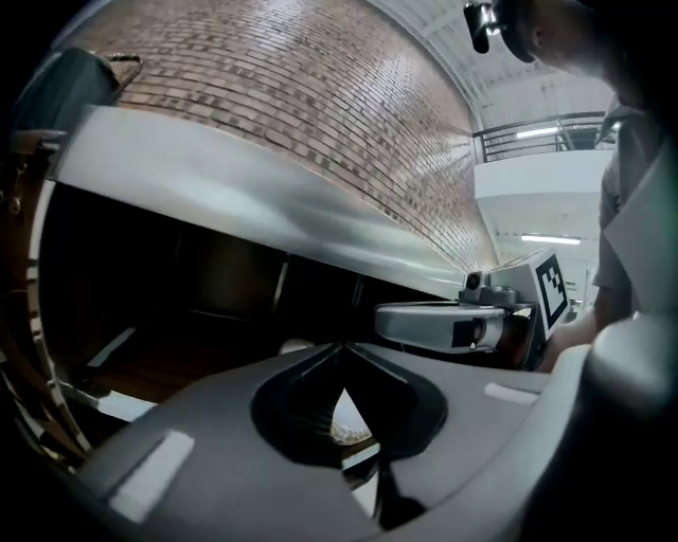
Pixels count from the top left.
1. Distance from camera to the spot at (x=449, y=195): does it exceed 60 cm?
Yes.
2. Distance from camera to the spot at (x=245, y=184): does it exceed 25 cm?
No.
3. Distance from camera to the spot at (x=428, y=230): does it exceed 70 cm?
Yes.
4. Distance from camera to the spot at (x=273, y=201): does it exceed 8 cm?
Yes.
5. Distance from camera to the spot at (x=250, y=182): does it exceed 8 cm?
Yes.
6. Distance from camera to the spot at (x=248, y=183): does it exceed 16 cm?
No.
